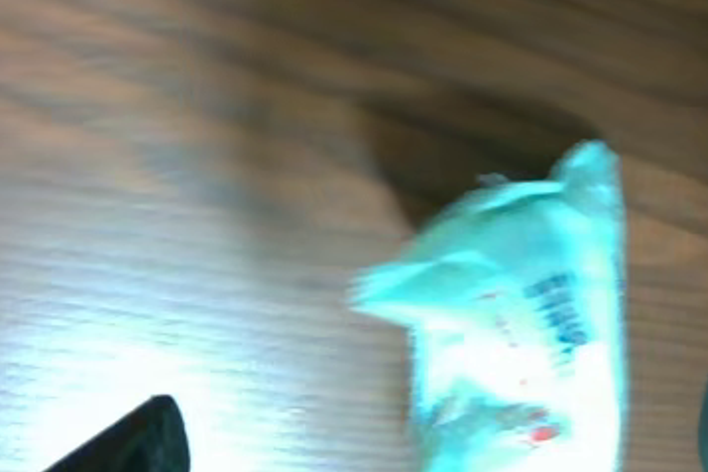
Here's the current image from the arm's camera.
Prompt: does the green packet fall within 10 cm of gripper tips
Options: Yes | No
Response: Yes

